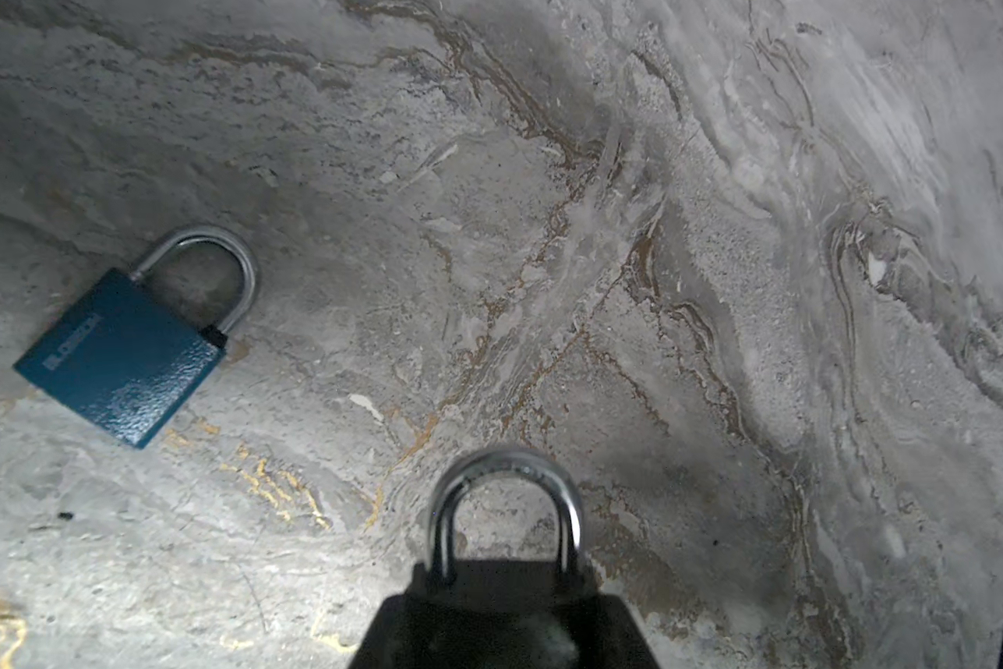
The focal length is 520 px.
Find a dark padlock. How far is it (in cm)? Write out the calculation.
Pixel: (501, 617)
Edge pixels: (410, 607), (596, 595)
Size in the image = √((596 - 410)² + (607 - 595)²) = 186 px
Real size ≈ 3.0 cm
Distance from the camera = focal length · real size / size in the image = 520 · 3.0 / 186 = 8.4 cm
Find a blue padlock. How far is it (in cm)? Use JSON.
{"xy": [122, 361], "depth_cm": 14.7}
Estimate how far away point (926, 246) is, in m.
0.364
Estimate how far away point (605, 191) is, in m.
0.237
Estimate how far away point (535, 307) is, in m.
0.223
